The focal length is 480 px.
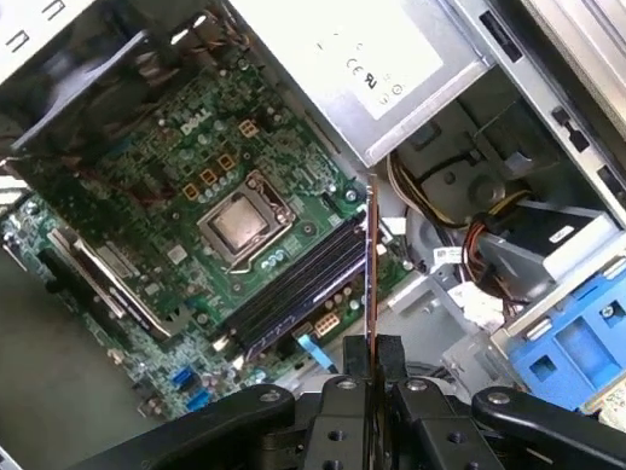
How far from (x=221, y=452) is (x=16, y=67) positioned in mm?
208

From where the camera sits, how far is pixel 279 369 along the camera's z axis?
1.319ft

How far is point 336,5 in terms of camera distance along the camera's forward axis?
0.740 feet

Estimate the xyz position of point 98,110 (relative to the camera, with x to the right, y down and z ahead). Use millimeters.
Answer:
(-122, -71, 274)

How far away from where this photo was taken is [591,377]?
237 millimetres

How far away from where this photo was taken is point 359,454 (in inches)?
3.42

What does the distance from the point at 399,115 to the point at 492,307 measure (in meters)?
0.121

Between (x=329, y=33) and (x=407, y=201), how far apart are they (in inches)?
7.06

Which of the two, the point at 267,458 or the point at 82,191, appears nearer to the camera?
the point at 267,458

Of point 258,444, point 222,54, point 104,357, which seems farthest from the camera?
point 104,357

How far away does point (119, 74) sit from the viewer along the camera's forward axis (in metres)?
0.254

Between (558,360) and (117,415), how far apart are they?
1.023 ft

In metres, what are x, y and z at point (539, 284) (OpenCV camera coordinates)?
(0.131, 0.029, 0.271)

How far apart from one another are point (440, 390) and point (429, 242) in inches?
11.21

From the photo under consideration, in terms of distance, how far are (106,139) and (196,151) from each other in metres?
0.076

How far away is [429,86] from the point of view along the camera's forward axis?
9.00 inches

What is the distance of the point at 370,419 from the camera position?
0.347 feet

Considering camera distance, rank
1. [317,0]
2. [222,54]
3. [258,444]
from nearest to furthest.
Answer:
[258,444] → [317,0] → [222,54]

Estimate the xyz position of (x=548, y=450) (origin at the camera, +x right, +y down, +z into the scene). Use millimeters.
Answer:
(47, 43, 94)

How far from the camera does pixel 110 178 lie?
0.387 meters

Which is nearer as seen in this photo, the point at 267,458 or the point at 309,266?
the point at 267,458

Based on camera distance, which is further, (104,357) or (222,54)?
(104,357)

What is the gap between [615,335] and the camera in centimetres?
22.9
